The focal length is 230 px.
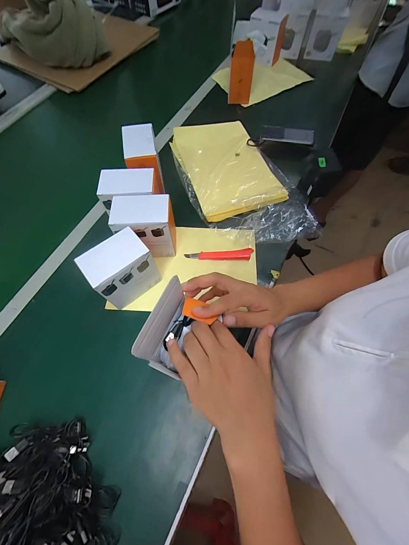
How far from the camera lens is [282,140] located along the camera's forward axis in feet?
1.851

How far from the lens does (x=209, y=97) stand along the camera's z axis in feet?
2.270

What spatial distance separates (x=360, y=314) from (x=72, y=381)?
0.452 m

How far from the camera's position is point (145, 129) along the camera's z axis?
1.550 feet

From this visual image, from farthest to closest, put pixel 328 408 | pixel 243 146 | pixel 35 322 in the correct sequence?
pixel 243 146
pixel 35 322
pixel 328 408

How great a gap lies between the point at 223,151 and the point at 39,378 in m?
0.627

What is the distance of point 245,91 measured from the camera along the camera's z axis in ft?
2.332

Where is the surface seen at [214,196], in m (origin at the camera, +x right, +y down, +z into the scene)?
(0.023, -0.172, 0.526)

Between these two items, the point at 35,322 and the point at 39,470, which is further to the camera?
the point at 35,322

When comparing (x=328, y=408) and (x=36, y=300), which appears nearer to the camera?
(x=328, y=408)

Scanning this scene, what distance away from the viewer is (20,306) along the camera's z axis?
1.419ft

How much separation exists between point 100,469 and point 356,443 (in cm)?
33.4

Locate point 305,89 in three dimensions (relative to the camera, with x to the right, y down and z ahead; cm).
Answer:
(33.7, -61.4, 77.3)

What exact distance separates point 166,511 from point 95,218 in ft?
1.601

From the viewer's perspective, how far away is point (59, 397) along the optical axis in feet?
1.246

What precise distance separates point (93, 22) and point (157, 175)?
603 millimetres

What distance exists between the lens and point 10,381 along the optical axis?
1.253 feet

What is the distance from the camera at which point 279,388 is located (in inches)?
16.13

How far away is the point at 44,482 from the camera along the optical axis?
29.6 cm

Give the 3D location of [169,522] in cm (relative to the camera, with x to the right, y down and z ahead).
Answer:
(-4.7, 33.6, 31.2)

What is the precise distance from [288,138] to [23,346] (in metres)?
0.711

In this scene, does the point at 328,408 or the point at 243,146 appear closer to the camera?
the point at 328,408

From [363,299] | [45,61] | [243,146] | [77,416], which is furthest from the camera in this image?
[45,61]
